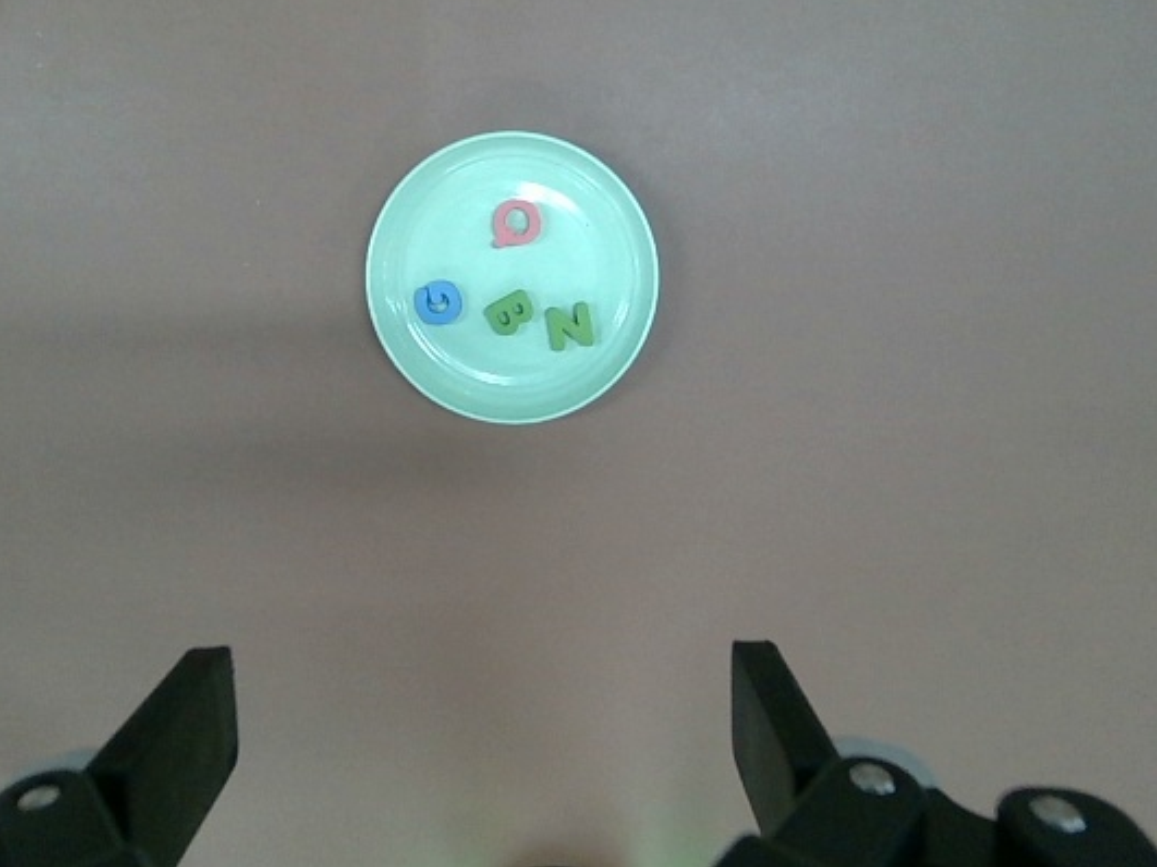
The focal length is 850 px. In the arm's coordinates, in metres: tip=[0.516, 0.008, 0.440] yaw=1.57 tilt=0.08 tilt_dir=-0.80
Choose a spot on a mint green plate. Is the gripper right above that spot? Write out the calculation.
Mint green plate: pixel (513, 277)
Where the gripper would land: (552, 330)
Error right in the image: about -0.027 m
Error up in the image: about 0.038 m
Image right, in the arm's axes = (cos(yaw), sin(yaw)) = (cos(1.57), sin(1.57)) = (0.001, 1.000)
Image up, in the arm's axes = (-sin(yaw), cos(yaw)) = (-1.000, 0.001)
Move = error right * image right + error up * image up = -0.027 * (0.001, 1.000) + 0.038 * (-1.000, 0.001) = (-0.038, -0.027) m
Target = tip + move = (0.516, 0.008) + (-0.038, -0.027) = (0.478, -0.019) m
Distance to move = sqrt((-0.038)^2 + (-0.027)^2) = 0.047 m
Lined up (within 0.02 m)? 0.047 >= 0.02, so no
